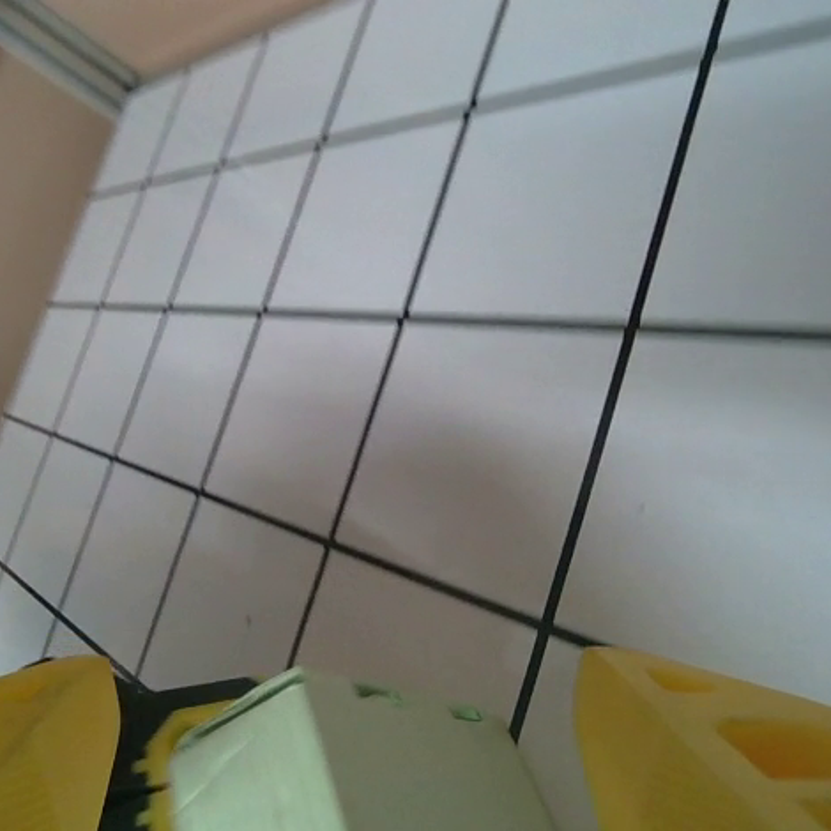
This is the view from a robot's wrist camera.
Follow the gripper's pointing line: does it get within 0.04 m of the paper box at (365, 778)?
no
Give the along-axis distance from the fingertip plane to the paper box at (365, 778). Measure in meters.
~0.028 m
